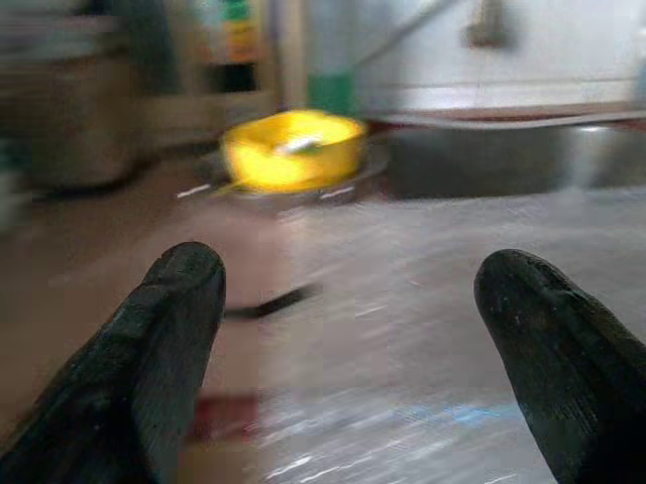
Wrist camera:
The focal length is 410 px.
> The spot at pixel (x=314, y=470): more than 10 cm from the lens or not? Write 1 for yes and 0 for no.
1
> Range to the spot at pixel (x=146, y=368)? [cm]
approximately 6.1 cm
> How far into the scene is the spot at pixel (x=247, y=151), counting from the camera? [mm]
approximately 310 mm
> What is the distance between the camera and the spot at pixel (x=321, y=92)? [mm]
approximately 468 mm
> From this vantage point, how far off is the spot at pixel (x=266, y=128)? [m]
approximately 0.385 m
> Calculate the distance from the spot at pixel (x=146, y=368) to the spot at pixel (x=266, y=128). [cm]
approximately 35.0 cm
